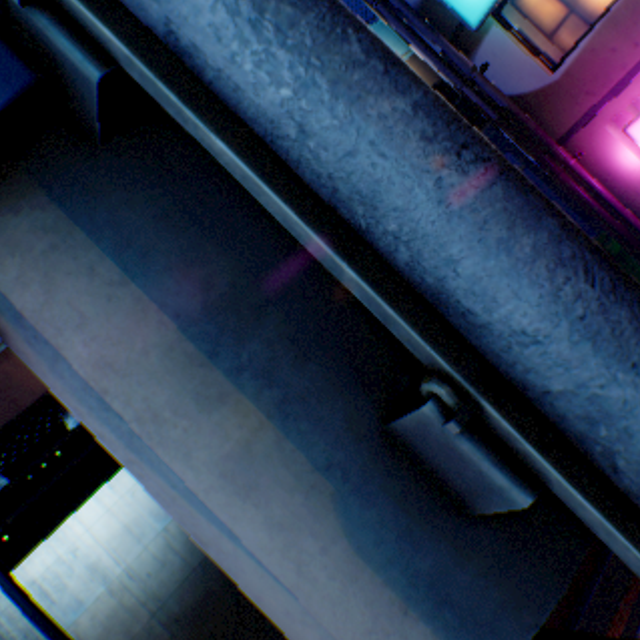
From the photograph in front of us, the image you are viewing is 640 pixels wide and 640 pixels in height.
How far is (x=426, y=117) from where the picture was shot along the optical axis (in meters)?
0.73

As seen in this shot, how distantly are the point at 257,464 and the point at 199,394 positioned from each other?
17cm

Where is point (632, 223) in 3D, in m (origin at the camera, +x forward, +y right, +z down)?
(11.61, 6.04, -1.85)

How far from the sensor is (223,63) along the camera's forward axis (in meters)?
0.77

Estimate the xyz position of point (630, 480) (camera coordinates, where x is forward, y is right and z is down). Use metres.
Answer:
(0.76, 0.37, 0.19)

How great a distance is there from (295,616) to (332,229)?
777 millimetres

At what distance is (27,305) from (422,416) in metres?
0.79

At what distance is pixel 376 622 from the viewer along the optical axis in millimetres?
1256

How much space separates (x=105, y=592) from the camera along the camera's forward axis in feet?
66.1

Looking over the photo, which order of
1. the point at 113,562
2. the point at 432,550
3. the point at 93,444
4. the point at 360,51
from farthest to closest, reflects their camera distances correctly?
the point at 113,562, the point at 93,444, the point at 432,550, the point at 360,51

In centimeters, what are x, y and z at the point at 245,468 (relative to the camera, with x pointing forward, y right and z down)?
(126, -13, 26)

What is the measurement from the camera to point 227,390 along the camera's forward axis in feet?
4.06

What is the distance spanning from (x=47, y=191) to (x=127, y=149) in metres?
0.16

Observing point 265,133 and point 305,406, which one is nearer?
point 265,133

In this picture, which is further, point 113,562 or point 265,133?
point 113,562

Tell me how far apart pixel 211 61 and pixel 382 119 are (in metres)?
0.23

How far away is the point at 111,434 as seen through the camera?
1391 mm

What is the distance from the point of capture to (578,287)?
0.71 m

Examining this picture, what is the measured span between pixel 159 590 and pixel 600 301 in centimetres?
2165

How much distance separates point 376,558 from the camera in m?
1.23

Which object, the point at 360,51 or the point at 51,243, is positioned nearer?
the point at 360,51

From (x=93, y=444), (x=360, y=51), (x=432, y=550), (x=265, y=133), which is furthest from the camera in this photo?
(x=93, y=444)

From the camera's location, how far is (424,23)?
11.8 m
